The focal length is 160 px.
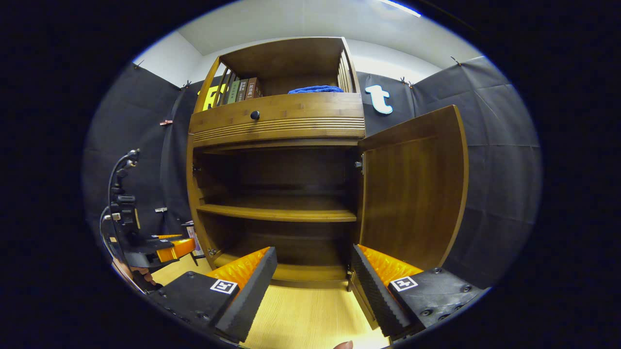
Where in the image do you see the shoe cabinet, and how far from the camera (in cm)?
(276, 125), 35.8 cm

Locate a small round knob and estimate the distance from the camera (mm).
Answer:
(254, 115), 343 mm

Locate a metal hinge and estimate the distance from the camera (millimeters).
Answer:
(359, 165), 355 millimeters

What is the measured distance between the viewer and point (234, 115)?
0.36 metres

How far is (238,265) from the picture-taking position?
98mm

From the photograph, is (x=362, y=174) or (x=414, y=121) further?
(x=362, y=174)

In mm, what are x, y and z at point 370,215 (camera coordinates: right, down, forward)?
(126, 91, 309)

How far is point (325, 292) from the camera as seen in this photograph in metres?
0.43

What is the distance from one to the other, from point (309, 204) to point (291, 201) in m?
0.08

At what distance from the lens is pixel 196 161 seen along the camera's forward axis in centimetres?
41.4

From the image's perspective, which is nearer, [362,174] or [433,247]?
[433,247]

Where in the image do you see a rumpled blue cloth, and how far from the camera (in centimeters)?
[315,89], 43.5 centimeters

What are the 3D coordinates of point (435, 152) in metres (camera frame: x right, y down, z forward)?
(0.132, -0.031, 0.125)

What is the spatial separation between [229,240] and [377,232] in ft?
2.05

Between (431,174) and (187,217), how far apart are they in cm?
109.5

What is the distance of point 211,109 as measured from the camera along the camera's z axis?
0.37m

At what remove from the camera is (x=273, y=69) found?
61.9 centimetres

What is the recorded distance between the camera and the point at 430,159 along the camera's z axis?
135mm

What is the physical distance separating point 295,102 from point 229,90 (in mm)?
504

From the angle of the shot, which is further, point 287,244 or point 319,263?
point 287,244

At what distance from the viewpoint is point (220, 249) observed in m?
0.50
